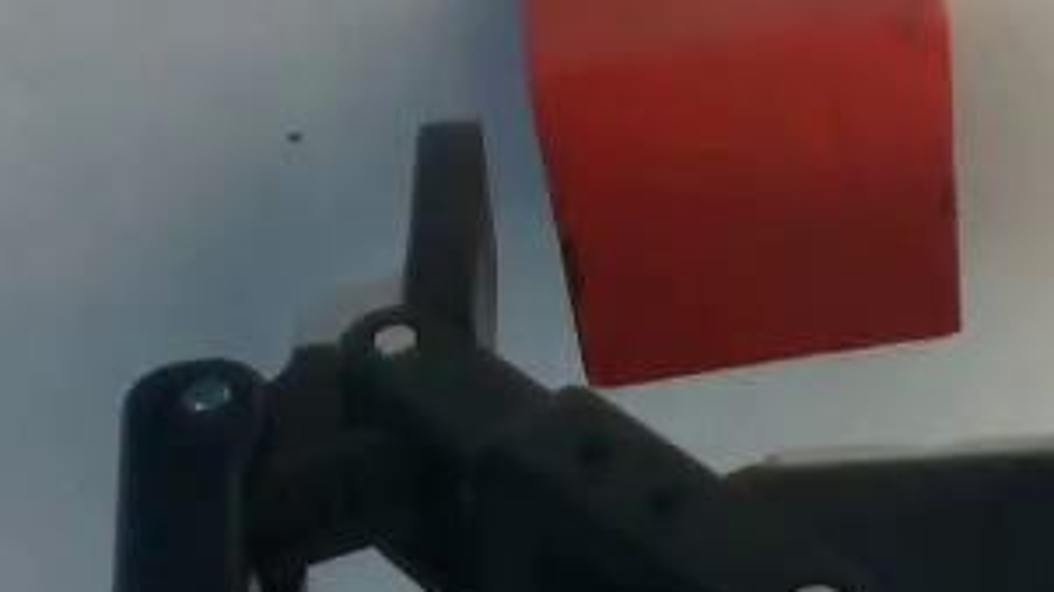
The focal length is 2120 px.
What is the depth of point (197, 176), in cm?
30.9
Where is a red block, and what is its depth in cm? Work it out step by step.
Location: (737, 19)
Edges: (540, 132), (946, 72)
Apparent size = sqrt((946 - 540)**2 + (132 - 72)**2) = 410 px
True size ~ 4.7 cm
Distance = focal length * true size / apparent size = 2120 * 4.7 / 410 = 24.3 cm
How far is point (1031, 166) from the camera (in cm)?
31.6
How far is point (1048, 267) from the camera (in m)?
0.328
